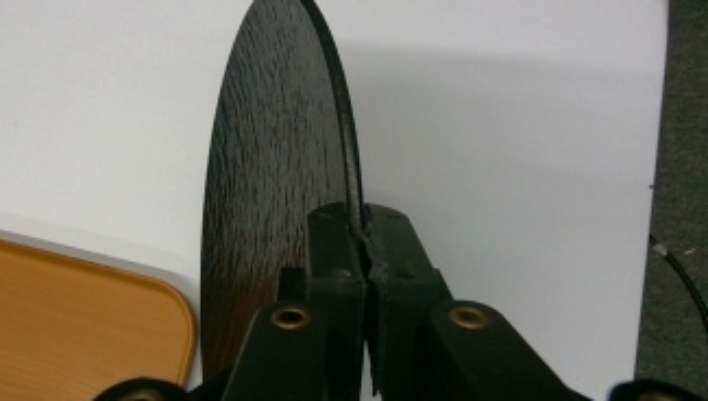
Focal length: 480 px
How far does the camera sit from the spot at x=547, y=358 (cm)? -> The camera is 25.8 centimeters from the spot at x=547, y=358.
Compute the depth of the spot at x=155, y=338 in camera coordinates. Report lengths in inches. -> Maybe 11.0 inches.
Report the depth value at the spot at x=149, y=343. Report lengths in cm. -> Estimated at 27.9 centimeters.
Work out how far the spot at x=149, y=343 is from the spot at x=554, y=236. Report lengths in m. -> I get 0.246 meters.
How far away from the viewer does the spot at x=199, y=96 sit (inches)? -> Close to 12.6 inches.
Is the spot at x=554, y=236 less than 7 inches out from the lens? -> No.
